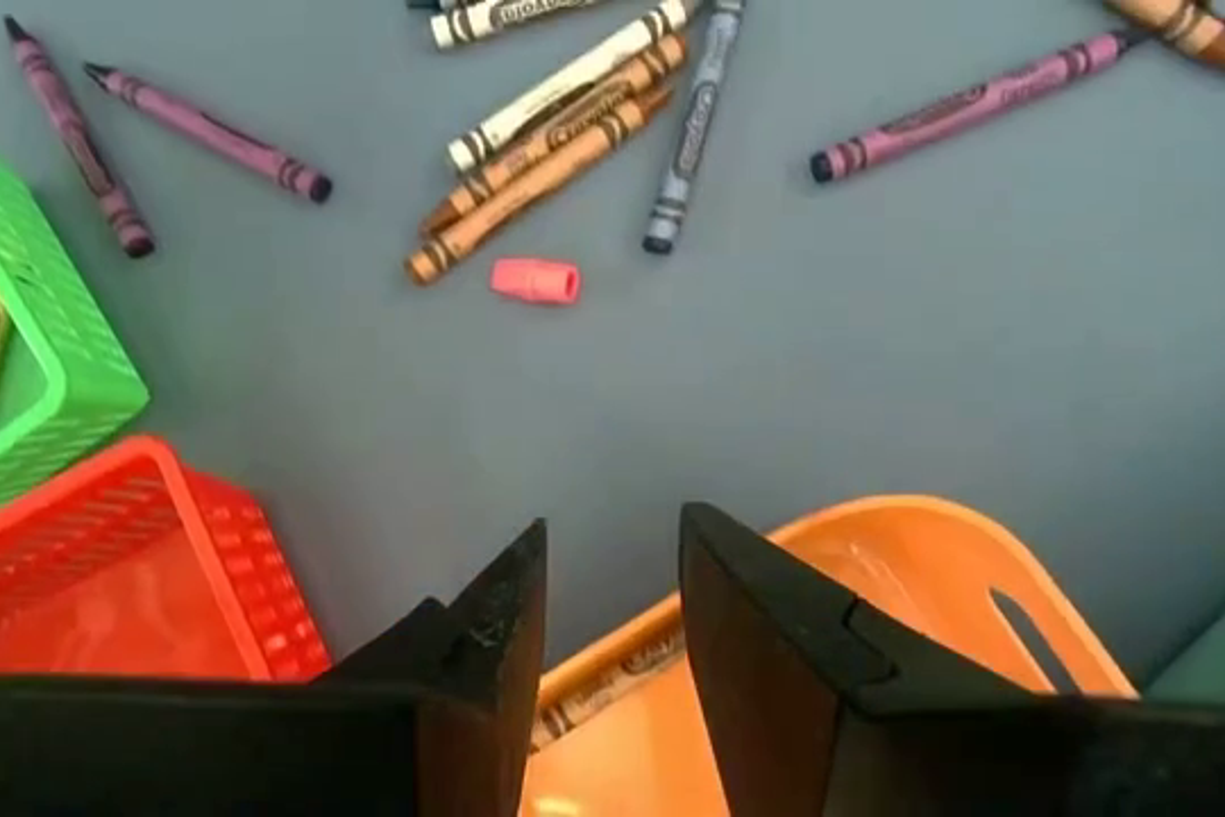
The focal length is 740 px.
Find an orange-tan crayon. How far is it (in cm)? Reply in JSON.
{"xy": [454, 246], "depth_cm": 21.0}
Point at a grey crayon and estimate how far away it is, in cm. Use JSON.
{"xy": [670, 207], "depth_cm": 20.2}
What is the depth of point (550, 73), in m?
0.215
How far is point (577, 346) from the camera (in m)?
0.210
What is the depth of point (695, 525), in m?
0.098
